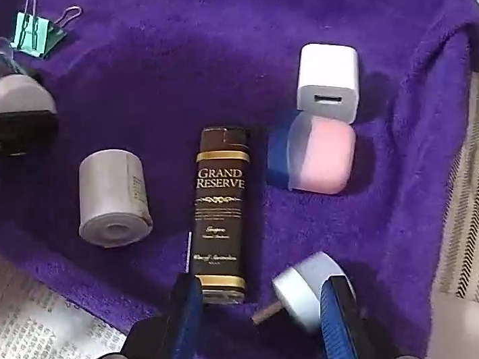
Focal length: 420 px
Operator: Viewing this image upside down (turned, not mirrored), which side of the white paper roll is the dark Grand Reserve tube on, right or left?
Robot: Left.
Operator: If a cursor moved straight across the picture from right to left, would it pass the pin before the dark Grand Reserve tube?
Robot: Yes.
Operator: Drawing a vertical divider line midway between the pin and the white paper roll, which side of it is the pin on, right or left?
Robot: Right.
